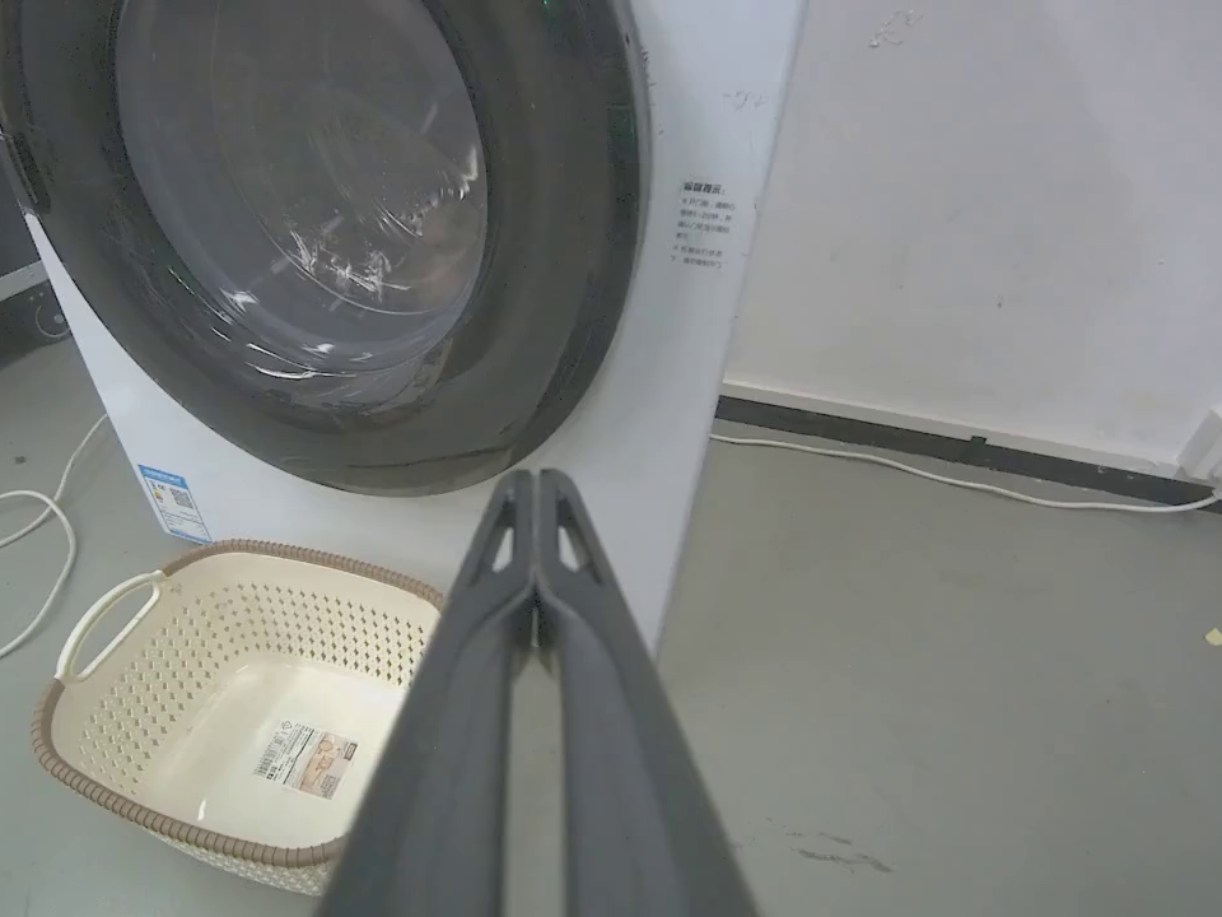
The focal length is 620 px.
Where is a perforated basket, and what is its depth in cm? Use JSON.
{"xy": [215, 724], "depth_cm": 60.2}
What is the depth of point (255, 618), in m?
0.63
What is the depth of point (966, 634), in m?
0.69
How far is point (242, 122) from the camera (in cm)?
45.5
